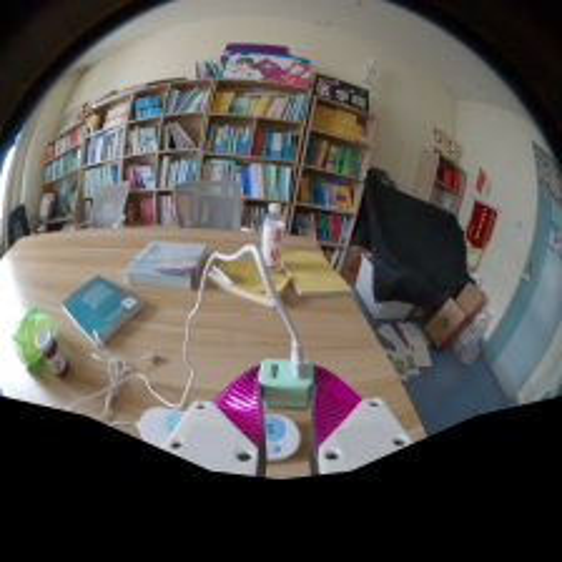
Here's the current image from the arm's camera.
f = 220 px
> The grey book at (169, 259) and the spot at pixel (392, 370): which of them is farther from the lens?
grey book at (169, 259)
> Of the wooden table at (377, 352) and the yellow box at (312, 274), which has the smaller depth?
wooden table
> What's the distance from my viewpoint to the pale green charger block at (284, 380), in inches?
4.7
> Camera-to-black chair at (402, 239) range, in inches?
66.4
